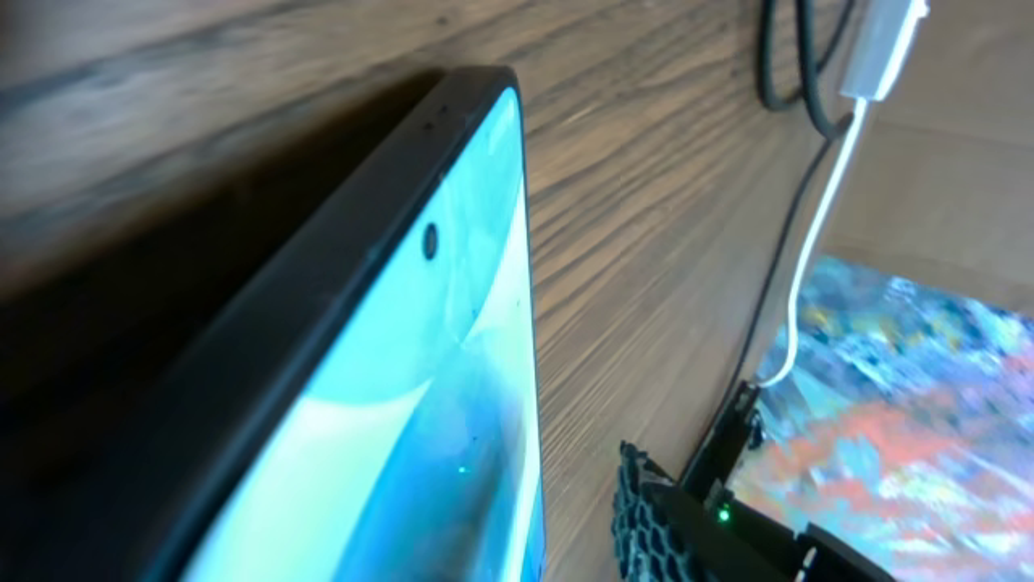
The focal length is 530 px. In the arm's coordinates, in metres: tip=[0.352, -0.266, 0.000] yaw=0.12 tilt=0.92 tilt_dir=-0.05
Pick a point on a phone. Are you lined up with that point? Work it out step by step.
Phone: at (328, 461)
Where the gripper would land if lowered vertically: (439, 428)
Error right in the image ≈ -0.033 m
Error up in the image ≈ 0.041 m (measured in the arm's xy plane; from this camera angle, the point appears below the landing spot)
Image right, in the arm's axes = (cos(yaw), sin(yaw)) = (cos(0.12), sin(0.12)) = (0.993, 0.120)
Image up, in the arm's axes = (-sin(yaw), cos(yaw)) = (-0.120, 0.993)
Move = error right × image right + error up × image up = -0.033 × (0.993, 0.120) + 0.041 × (-0.120, 0.993) = (-0.038, 0.037) m
Target = tip + move = (0.352, -0.266) + (-0.038, 0.037) = (0.314, -0.229) m
Length of the move = √((-0.038)² + 0.037²) = 0.053 m
Lined up (within 0.02 m)? 0.053 ≥ 0.02, so no
